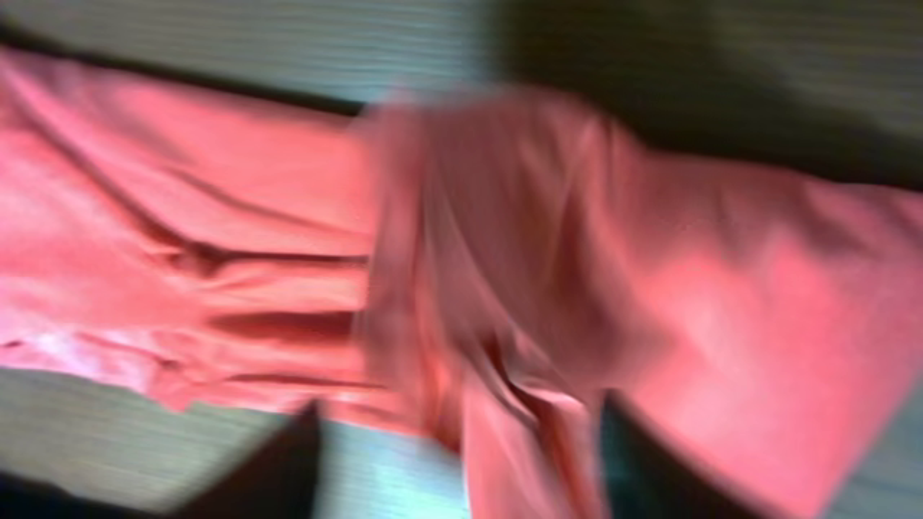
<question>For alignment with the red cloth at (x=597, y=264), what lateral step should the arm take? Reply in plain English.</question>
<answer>Measured left/right from the fingertips, the red cloth at (x=597, y=264) sits 5 centimeters to the right.</answer>
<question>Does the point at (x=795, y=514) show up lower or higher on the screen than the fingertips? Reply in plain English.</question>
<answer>In the photo, the point at (x=795, y=514) appears lower than the fingertips.</answer>
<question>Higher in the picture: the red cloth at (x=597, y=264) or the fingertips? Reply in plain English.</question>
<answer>The red cloth at (x=597, y=264) is higher in the picture.</answer>
